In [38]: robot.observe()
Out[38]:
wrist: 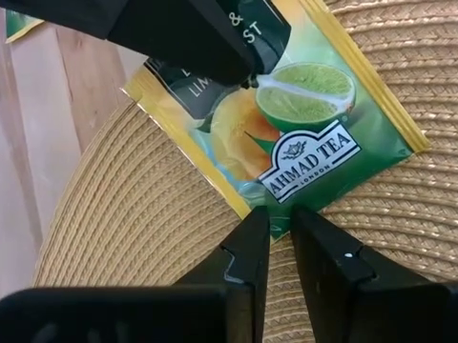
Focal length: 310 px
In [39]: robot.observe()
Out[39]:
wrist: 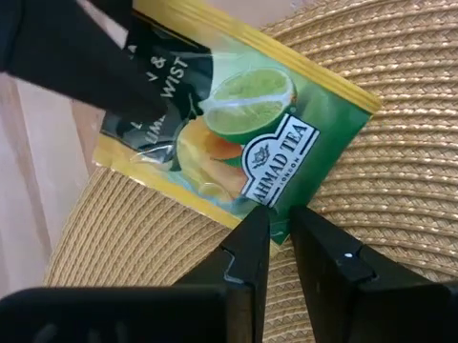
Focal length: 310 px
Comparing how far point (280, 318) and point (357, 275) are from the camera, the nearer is point (357, 275).
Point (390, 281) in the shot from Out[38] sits 5.7 centimeters from the camera.
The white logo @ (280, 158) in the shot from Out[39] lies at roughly 9.1 centimeters from the camera.
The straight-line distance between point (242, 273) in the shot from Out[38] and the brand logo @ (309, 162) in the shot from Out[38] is 4.0 centimeters.
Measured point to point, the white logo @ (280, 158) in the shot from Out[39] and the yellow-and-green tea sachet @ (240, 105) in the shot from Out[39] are 2.0 centimeters apart.
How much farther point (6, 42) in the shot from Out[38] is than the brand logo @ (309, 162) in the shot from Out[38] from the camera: 11.0 centimeters.
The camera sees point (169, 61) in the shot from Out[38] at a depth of 8.2 centimeters.
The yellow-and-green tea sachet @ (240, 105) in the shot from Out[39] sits 8.8 centimeters from the camera.
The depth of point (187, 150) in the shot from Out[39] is 9.6 centimeters.
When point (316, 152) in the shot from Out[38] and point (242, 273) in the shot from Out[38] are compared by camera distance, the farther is point (316, 152) in the shot from Out[38].
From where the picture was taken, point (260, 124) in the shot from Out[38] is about 8.9 centimeters away.
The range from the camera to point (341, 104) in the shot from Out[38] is 8.1 centimeters.
